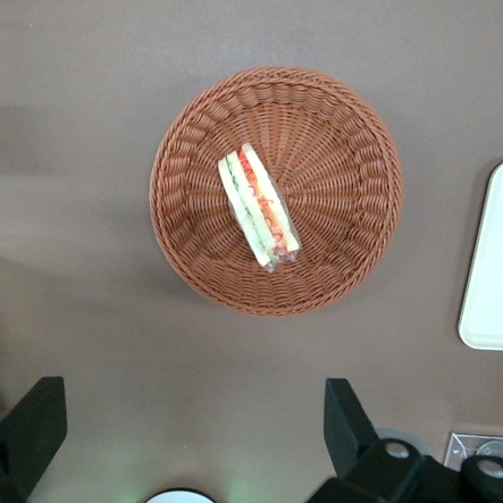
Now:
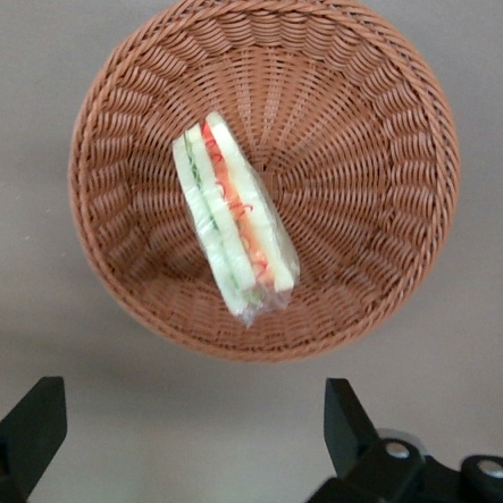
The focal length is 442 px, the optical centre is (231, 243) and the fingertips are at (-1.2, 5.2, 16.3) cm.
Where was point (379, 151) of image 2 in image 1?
[353, 172]
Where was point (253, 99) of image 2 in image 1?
[271, 136]
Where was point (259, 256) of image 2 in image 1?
[277, 229]
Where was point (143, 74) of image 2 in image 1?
[203, 118]
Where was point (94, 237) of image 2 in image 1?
[163, 223]
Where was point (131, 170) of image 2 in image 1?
[186, 180]
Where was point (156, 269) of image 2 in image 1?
[199, 250]
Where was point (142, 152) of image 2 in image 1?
[195, 168]
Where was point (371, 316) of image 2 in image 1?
[348, 282]
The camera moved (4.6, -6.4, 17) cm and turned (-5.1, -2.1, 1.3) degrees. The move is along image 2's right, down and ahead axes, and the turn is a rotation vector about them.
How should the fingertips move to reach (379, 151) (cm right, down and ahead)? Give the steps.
In image 1: (353, 172)
Lens distortion: small
Without the rotation = (353, 172) rotated by (5.1, 2.1, -1.3) degrees = (371, 127)
Shift in y = 127 - 151 = -24 px
Pixels from centre = 127 - 243 = -116 px
Depth = (focal length * move down - pixels from centre * move ahead) / shift = (442 * (-6.4) - (-116) * 17) / (-24) = (-2828.8 - (-1972)) / (-24) = -856.8 / (-24) = 35.7 cm
Right of the camera = (x - centre x) * depth / focal length = (379 - 231) * 35.7 / 442 = 12.0 cm
Down from the camera = (y - centre y) * depth / focal length = (151 - 243) * 35.7 / 442 = -7.4 cm
From the fingertips = (right, down, depth) - fingertips = (12.0, -7.4, 35.7) - (-1.2, 5.2, 16.3) = (13.2, -12.6, 19.4) cm
If I closed now, would that point be between the fingertips? no
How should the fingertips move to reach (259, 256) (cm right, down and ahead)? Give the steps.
In image 1: (277, 229)
Lens distortion: small
Without the rotation = (277, 229) rotated by (5.1, 2.1, -1.3) degrees = (293, 188)
Shift in y = 188 - 256 = -68 px
Pixels from centre = 188 - 243 = -55 px
Depth = (focal length * move down - pixels from centre * move ahead) / shift = (442 * (-6.4) - (-55) * 17) / (-68) = (-2828.8 - (-935)) / (-68) = -1893.8 / (-68) = 27.8 cm
Right of the camera = (x - centre x) * depth / focal length = (259 - 231) * 27.8 / 442 = 1.8 cm
Down from the camera = (y - centre y) * depth / focal length = (256 - 243) * 27.8 / 442 = 0.8 cm
From the fingertips = (right, down, depth) - fingertips = (1.8, 0.8, 27.8) - (-1.2, 5.2, 16.3) = (3.0, -4.4, 11.5) cm
If I closed now, would that point be between the fingertips? no
